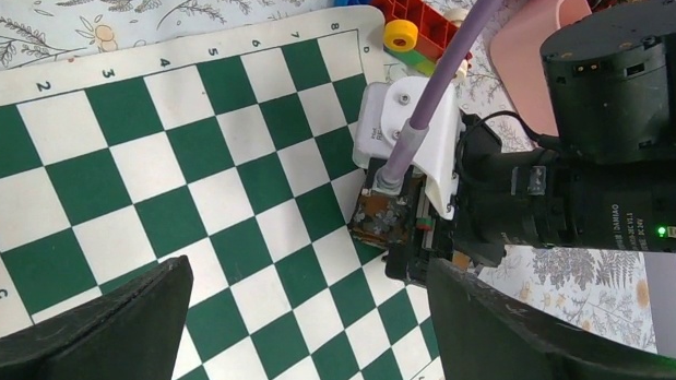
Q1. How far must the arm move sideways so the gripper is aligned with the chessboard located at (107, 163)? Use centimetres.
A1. 12.1 to the left

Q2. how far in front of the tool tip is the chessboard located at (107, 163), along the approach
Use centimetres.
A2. 12.0

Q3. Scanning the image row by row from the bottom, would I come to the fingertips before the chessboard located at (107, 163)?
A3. yes

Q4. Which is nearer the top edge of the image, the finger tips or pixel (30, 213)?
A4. pixel (30, 213)

